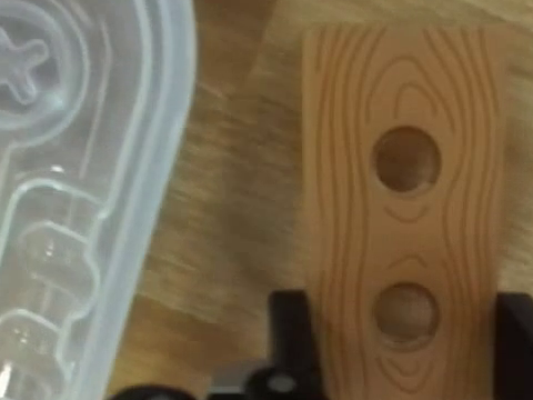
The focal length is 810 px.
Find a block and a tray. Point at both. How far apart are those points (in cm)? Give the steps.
Block: pixel (408, 237), depth ≈ 15.9 cm
Tray: pixel (163, 99), depth ≈ 17.8 cm
Difference in the image plane ≈ 5.8 cm
Depth difference = 17.8 - 15.9 = 1.9 cm
Total distance = √(difference in the image plane² + depth difference²) = √(5.8² + 1.9²) = 6.1 cm
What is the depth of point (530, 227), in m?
0.183
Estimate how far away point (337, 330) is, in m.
0.160
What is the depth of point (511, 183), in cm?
18.2
